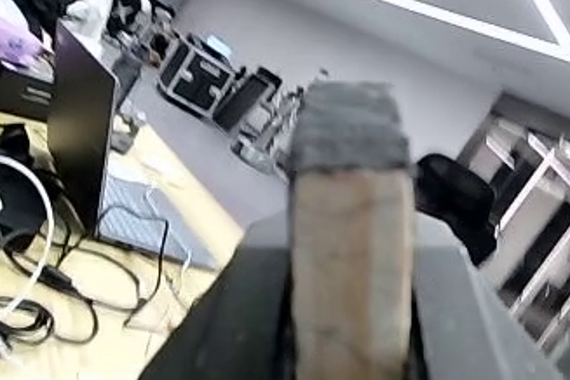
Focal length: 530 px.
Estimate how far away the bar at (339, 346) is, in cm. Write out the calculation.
Physical size ≈ 1.4 cm
Edge pixels: (295, 346), (408, 346)
Size in pixels = 408 − 295 = 113 px
Depth = focal length × physical size / size in pixels = 530 × 1.4 / 113 = 6.6 cm
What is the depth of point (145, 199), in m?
0.99
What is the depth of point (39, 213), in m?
0.69
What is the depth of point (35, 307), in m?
0.53
